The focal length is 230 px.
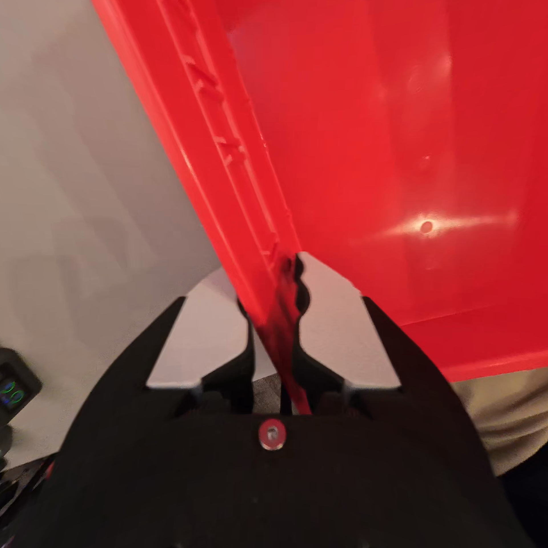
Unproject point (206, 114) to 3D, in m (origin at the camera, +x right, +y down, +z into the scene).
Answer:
(-0.025, -0.060, 0.086)

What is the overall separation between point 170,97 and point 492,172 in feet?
0.611

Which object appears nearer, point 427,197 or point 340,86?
point 340,86

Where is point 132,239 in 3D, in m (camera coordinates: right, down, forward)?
(-0.116, -0.028, 0.189)

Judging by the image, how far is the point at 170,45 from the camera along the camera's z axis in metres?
0.074

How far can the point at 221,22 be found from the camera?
121 mm

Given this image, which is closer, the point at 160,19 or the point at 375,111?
the point at 160,19

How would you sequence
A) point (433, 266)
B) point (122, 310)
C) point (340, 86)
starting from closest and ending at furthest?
point (340, 86) → point (433, 266) → point (122, 310)

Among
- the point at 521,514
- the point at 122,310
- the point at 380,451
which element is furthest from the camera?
the point at 521,514

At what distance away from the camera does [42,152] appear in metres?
0.161

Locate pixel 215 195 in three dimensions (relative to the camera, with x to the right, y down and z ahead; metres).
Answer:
(-0.020, -0.027, 0.080)

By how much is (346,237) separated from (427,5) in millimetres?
123

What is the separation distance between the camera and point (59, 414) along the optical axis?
12.89 inches

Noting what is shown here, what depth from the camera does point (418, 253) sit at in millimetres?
172

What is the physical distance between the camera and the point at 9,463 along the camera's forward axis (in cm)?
41.3

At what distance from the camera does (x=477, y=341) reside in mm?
168

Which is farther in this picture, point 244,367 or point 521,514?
point 521,514

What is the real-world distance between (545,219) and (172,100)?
0.749 ft

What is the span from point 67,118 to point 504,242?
1.014 ft

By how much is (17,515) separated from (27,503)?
45 millimetres

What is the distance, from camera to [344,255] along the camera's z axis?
17.5 centimetres

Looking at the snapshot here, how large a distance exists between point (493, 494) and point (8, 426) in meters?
0.573

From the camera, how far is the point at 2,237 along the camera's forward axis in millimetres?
195
